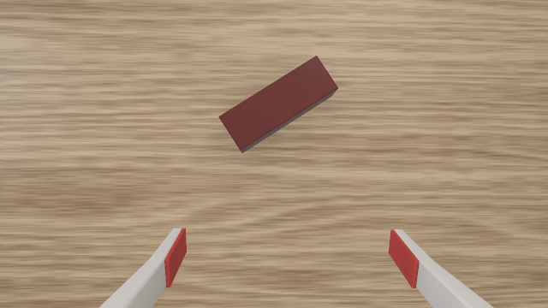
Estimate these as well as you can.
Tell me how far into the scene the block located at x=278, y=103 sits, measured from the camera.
31.7 centimeters
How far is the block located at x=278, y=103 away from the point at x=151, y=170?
14.9 centimeters
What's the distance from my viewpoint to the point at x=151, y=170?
34.3 centimeters
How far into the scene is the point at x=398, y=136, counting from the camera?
35.6 centimeters
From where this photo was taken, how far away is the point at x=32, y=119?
34.2 centimeters
